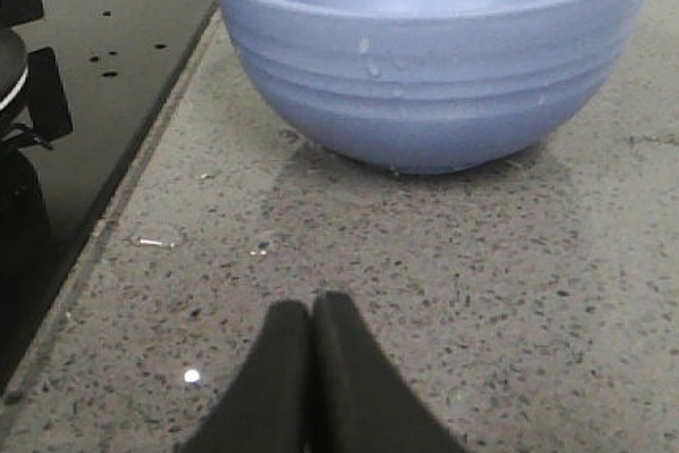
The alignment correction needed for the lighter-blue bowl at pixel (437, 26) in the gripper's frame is 0.033 m to the right and 0.029 m up.
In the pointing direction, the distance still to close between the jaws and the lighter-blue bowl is 0.100 m.
